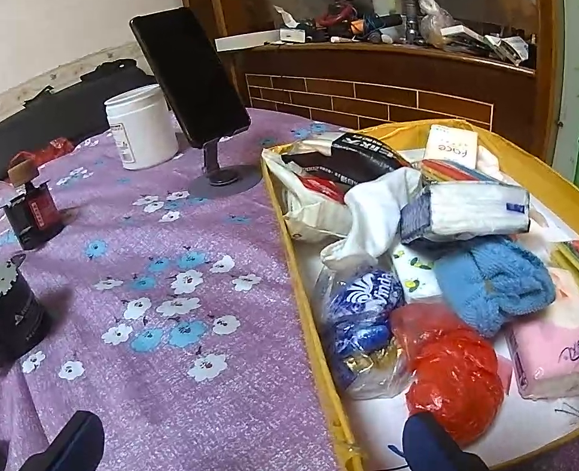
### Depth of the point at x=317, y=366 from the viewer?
15.4 centimetres

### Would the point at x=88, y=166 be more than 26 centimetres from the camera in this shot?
yes

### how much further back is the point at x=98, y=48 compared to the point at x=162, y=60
114.8 centimetres

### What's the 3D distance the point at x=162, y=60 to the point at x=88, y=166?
31.5 centimetres

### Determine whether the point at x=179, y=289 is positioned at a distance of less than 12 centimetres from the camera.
no

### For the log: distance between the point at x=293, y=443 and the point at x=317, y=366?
3.8 centimetres

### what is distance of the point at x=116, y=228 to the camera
33.2 centimetres

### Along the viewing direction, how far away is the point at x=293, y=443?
14.8 centimetres

